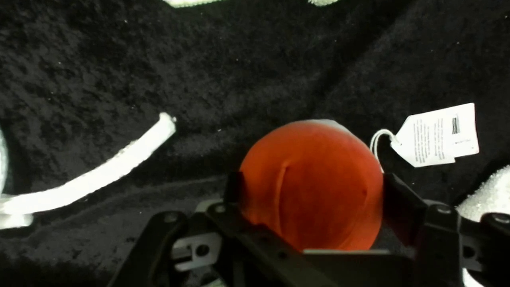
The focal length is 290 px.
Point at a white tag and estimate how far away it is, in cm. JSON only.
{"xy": [438, 135], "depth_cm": 18.4}
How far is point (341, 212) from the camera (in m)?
0.131
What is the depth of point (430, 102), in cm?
18.1
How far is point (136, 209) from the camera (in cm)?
20.5
